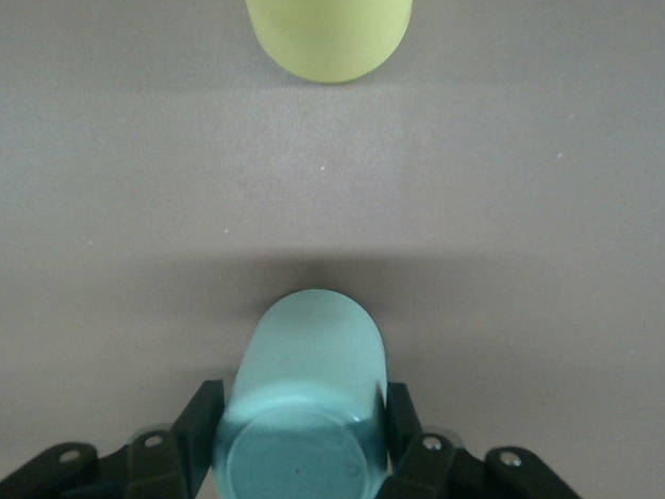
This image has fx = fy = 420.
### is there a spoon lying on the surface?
no, there isn't

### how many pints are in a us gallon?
there are 8 pints in a us gallon.

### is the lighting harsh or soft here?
it's fairly soft and dim, with blurry shadows on the surface.

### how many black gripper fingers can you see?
two

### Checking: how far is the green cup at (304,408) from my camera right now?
12.6 centimetres

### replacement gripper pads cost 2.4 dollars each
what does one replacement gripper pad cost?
each replacement gripper pad costs 2.4 dollars.

